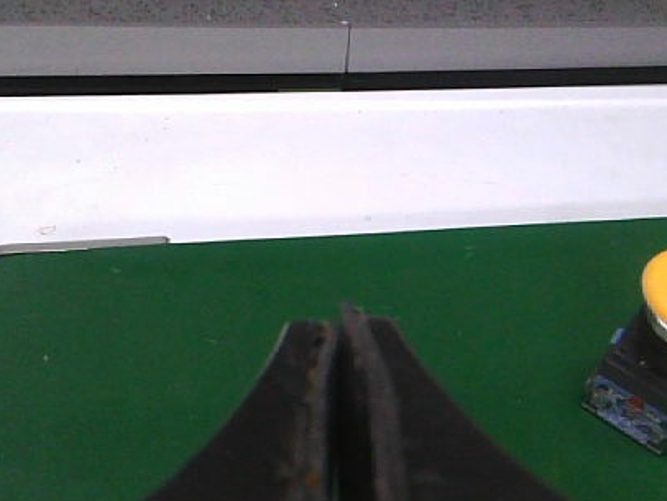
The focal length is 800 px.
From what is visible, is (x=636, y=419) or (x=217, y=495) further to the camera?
(x=636, y=419)

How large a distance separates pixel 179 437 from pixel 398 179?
23.6 cm

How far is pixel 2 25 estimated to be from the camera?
0.481m

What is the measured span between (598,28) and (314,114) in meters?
0.195

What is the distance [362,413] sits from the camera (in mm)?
99

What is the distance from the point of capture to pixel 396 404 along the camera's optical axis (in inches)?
3.64

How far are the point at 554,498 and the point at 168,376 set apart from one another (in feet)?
0.856

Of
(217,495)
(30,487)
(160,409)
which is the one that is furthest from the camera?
(160,409)

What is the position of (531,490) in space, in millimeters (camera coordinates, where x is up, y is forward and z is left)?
(-21, 75, -18)

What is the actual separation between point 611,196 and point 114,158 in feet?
0.992

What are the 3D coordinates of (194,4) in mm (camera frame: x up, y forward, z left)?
(148, 474, 83)

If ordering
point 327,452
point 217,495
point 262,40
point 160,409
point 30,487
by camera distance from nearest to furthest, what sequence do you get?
1. point 217,495
2. point 327,452
3. point 30,487
4. point 160,409
5. point 262,40

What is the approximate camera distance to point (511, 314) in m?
0.345

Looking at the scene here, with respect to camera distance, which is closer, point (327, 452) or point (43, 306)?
point (327, 452)

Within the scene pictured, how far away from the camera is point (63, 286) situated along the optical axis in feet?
1.120

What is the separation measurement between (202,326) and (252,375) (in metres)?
0.031

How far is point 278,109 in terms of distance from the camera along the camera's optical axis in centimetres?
52.3

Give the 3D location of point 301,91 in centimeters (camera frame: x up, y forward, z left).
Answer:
(10.8, 54.0, 2.2)

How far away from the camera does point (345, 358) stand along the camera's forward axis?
0.113m

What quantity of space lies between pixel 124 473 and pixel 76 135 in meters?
0.266

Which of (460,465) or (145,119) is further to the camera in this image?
(145,119)

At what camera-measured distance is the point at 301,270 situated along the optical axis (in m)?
0.354

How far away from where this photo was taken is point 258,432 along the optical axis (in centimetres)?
8.5
